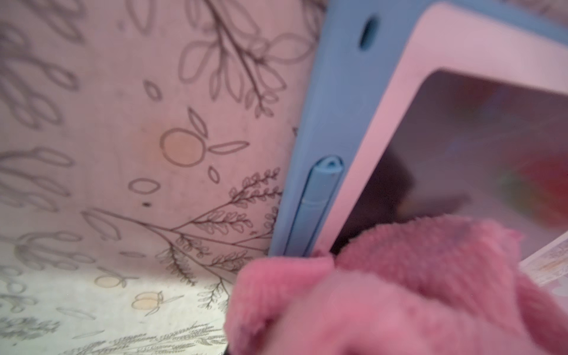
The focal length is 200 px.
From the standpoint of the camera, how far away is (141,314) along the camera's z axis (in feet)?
0.26

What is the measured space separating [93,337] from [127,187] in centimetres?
7.9

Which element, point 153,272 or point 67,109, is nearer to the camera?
point 67,109

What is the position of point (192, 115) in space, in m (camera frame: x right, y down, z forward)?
(-0.017, -0.013, 0.040)

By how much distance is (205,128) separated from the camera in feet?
0.14

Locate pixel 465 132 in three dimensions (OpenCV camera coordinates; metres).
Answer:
(0.052, -0.013, 0.055)

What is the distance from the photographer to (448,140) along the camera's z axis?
0.181 ft

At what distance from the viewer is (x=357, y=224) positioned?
0.07 meters

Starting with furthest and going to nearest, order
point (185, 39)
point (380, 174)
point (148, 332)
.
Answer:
point (148, 332) → point (380, 174) → point (185, 39)

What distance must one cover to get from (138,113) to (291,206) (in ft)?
0.13

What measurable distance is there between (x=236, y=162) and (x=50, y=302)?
2.94 inches

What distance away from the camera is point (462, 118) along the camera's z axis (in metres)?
0.05

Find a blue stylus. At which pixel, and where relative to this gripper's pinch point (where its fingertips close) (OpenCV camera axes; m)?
(319, 196), offset (0.012, -0.047, -0.038)

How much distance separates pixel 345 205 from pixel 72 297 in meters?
0.09

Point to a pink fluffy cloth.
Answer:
(399,292)

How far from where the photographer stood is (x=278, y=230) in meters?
0.06

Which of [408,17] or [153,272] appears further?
[153,272]

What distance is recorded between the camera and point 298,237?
66mm

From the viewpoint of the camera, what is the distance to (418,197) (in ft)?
0.23
